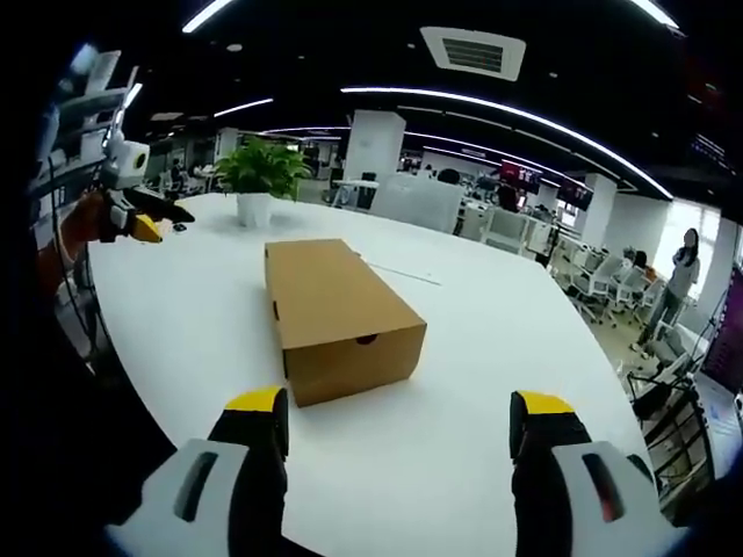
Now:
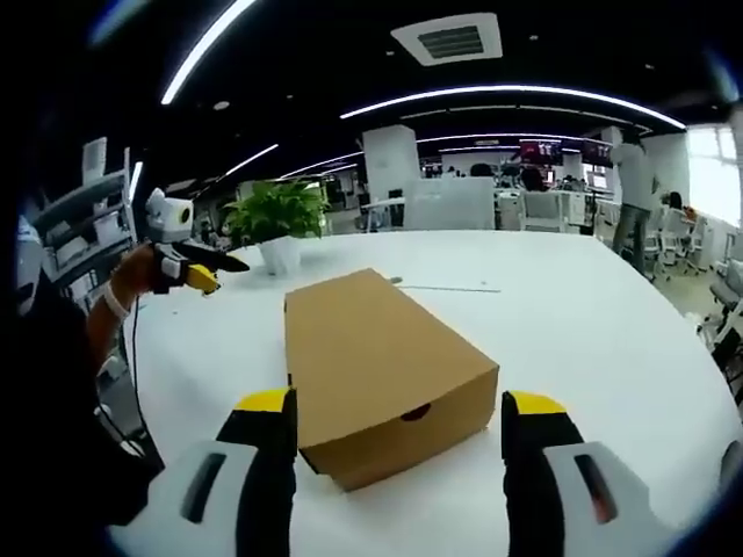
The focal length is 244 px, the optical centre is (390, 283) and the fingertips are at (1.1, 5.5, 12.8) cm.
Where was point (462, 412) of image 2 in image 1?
[395, 357]
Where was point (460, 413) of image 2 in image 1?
[393, 353]
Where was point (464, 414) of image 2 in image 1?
[396, 359]
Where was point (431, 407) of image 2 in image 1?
[376, 338]
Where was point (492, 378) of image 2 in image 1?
[420, 332]
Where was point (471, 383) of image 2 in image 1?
[405, 330]
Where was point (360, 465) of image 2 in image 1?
[316, 379]
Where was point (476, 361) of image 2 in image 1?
[411, 317]
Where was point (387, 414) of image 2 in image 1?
[344, 336]
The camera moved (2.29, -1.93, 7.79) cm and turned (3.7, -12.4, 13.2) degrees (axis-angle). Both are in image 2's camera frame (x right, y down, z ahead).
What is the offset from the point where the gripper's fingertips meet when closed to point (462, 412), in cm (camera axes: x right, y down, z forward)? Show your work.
Match in image 1: (395, 357)
Lens distortion: too large to triangulate
Depth by eye ≈ 16.9 cm
Right of the camera ≈ 5.8 cm
Down from the camera ≈ 10.3 cm
From the fingertips = (right, down, depth) − fingertips = (5.8, 10.3, 16.9) − (1.1, 5.5, 12.8) = (4.7, 4.8, 4.1) cm
If I closed now, would that point be between the fingertips? no
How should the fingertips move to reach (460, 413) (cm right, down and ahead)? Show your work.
Match in image 1: (393, 353)
Lens distortion: too large to triangulate
Depth by eye ≈ 16.8 cm
Right of the camera ≈ 5.5 cm
Down from the camera ≈ 10.3 cm
From the fingertips = (right, down, depth) − fingertips = (5.5, 10.3, 16.8) − (1.1, 5.5, 12.8) = (4.4, 4.8, 4.0) cm
If I closed now, would that point be between the fingertips? no
